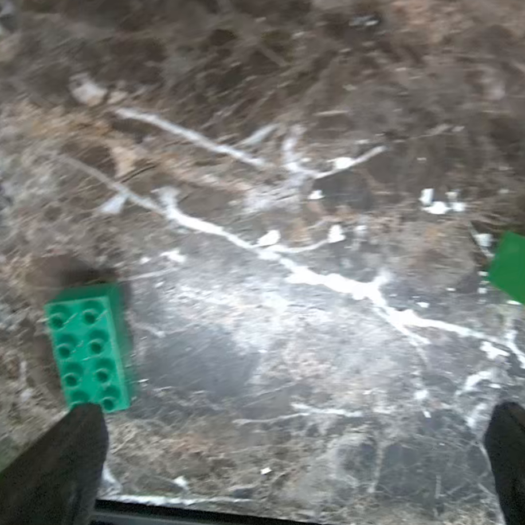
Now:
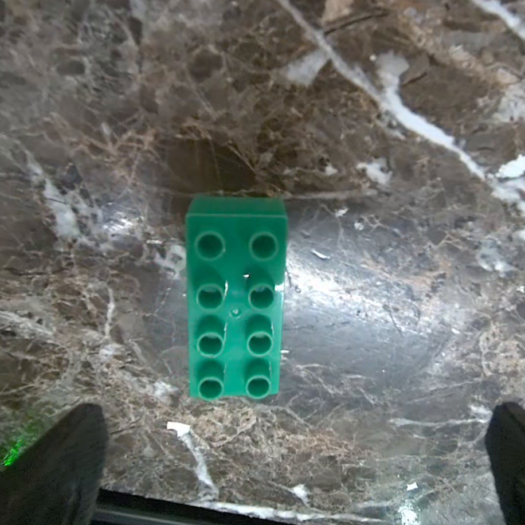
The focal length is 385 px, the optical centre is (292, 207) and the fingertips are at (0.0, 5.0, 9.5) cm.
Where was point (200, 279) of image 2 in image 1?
[58, 342]
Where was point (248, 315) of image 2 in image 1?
[94, 359]
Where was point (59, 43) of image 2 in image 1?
out of view
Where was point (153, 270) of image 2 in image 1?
[45, 338]
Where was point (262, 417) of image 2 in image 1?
[139, 428]
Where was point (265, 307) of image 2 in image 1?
[100, 353]
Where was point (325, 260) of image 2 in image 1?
[156, 316]
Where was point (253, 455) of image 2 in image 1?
[139, 457]
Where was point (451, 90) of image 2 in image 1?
[210, 200]
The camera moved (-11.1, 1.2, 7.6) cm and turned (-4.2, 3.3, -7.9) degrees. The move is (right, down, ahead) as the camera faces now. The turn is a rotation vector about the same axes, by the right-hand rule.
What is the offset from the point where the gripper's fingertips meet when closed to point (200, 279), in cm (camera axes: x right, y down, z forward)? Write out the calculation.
In image 1: (58, 342)
Lens distortion: small
Without the rotation = (58, 342) rotated by (4.2, -3.3, 7.9) degrees = (17, 280)
Shift in x = 17 − 200 = -183 px
Pixels from centre = 17 − 292 = -275 px
Depth = (focal length × move right − pixels from centre × move ahead) ÷ shift = (385 × (-11.1) − (-275) × 7.6) ÷ (-183) = (-4273.5 − (-2090)) ÷ (-183) = -2183.5 ÷ (-183) = 11.9 cm
Right of the camera = (x − centre x) × depth ÷ focal length = (200 − 292) × 11.9 ÷ 385 = -2.8 cm
Down from the camera = (y − centre y) × depth ÷ focal length = (279 − 207) × 11.9 ÷ 385 = 2.2 cm
From the fingertips = (right, down, depth) − fingertips = (-2.8, 2.2, 11.9) − (0.0, 5.0, 9.5) = (-2.8, -2.8, 2.4) cm
Between the fingers? no
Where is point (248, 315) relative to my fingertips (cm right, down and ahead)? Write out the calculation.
In image 1: (94, 359)
Lens distortion: small
Without the rotation = (94, 359) rotated by (4.2, -3.3, 7.9) degrees = (53, 302)
Shift in x = 53 − 248 = -195 px
Pixels from centre = 53 − 292 = -239 px
Depth = (focal length × move right − pixels from centre × move ahead) ÷ shift = (385 × (-11.1) − (-239) × 7.6) ÷ (-195) = (-4273.5 − (-1816.4)) ÷ (-195) = -2457.1 ÷ (-195) = 12.6 cm
Right of the camera ≈ -1.5 cm
Down from the camera ≈ 3.3 cm
From the fingertips = (right, down, depth) − fingertips = (-1.5, 3.3, 12.6) − (0.0, 5.0, 9.5) = (-1.5, -1.7, 3.1) cm
Between the fingers? no
